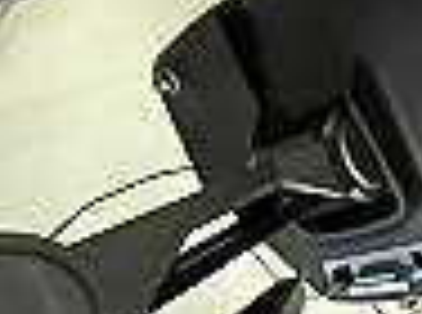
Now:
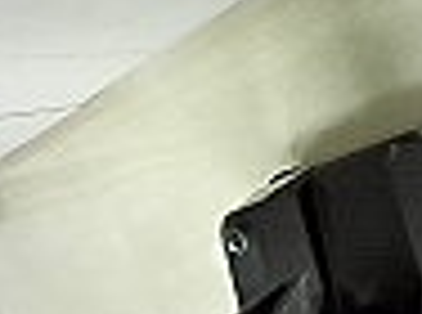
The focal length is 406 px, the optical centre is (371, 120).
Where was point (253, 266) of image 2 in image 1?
[189, 104]
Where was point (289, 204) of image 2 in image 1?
[213, 29]
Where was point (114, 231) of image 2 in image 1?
[76, 139]
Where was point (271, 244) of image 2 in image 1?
[202, 75]
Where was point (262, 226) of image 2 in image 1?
[189, 57]
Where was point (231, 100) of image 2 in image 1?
out of view
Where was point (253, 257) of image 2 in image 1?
[187, 94]
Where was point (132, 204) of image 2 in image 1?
[86, 106]
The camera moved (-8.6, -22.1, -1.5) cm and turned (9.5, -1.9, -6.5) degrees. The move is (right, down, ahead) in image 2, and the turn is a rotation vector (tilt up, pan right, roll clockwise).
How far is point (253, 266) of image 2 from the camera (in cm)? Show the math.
In image 1: (189, 104)
Lens distortion: small
Without the rotation = (189, 104) rotated by (-9.5, 1.9, 6.5) degrees = (204, 152)
Disparity in y = 152 - 266 = -114 px
Pixels from centre = 152 - 120 = 32 px
Depth = (focal length * move down - pixels from centre * move ahead) / disparity = (406 * (-22.1) - 32 * (-1.5)) / (-114) = (-8972.6 - (-48)) / (-114) = -8924.6 / (-114) = 78.3 cm
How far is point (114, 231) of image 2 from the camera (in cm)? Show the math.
In image 1: (76, 139)
Lens distortion: small
Without the rotation = (76, 139) rotated by (-9.5, 1.9, 6.5) degrees = (88, 173)
Disparity in y = 173 - 231 = -58 px
Pixels from centre = 173 - 120 = 53 px
Depth = (focal length * move down - pixels from centre * move ahead) / disparity = (406 * (-22.1) - 53 * (-1.5)) / (-58) = (-8972.6 - (-79.5)) / (-58) = -8893.1 / (-58) = 153.3 cm
